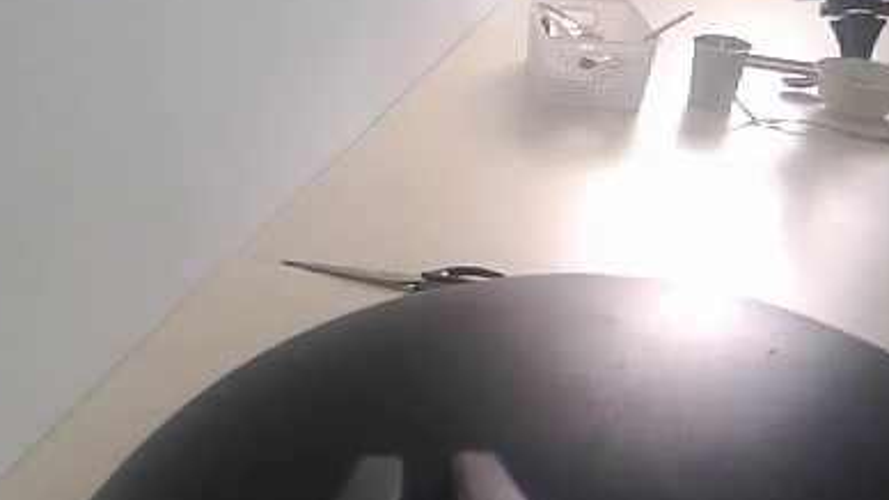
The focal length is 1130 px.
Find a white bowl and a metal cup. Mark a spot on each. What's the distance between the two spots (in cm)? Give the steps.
White bowl: at (858, 88), depth ≈ 124.0 cm
Metal cup: at (720, 67), depth ≈ 124.2 cm
Gap across the image ≈ 15.0 cm
Depth gap = 124.2 - 124.0 = 0.2 cm
Total distance = √(gap across the image² + depth gap²) = √(15.0² + 0.2²) = 15.0 cm
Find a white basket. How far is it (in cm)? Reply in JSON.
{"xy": [594, 44], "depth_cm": 121.8}
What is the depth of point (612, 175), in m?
1.083
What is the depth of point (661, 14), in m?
1.564
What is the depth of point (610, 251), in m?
0.949
